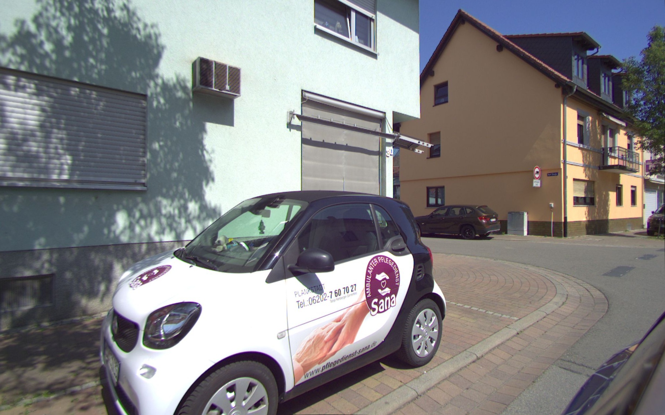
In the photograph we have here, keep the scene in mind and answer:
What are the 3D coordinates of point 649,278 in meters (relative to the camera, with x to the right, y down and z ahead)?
(6.23, 1.39, 6.65)

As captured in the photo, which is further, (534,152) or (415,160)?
(415,160)

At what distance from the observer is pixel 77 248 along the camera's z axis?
4267mm

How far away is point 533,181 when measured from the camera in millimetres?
16146

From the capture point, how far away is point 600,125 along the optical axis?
58.4 feet

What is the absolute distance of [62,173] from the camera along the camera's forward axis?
14.0 ft

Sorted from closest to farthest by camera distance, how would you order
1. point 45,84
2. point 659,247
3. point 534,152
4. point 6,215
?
1. point 6,215
2. point 45,84
3. point 659,247
4. point 534,152

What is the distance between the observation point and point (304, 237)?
3711 mm

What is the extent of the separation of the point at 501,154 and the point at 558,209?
11.9 ft

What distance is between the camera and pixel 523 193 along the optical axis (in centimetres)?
1648

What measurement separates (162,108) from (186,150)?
65 cm

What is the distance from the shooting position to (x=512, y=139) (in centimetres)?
1682

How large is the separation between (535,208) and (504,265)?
9.84m

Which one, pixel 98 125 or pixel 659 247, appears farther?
pixel 659 247

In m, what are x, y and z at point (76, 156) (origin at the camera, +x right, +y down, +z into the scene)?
(-3.18, -0.57, 4.35)

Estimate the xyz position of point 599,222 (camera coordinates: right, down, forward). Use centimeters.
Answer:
(1391, 96, 1763)

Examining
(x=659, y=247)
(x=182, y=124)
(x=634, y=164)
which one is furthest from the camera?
(x=634, y=164)

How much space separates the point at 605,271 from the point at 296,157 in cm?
695

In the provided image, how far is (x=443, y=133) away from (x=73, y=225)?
18971mm

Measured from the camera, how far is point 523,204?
54.1ft

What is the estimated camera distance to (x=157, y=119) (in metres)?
4.94

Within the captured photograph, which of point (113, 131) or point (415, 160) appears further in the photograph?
point (415, 160)

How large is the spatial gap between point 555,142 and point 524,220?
3.59 metres
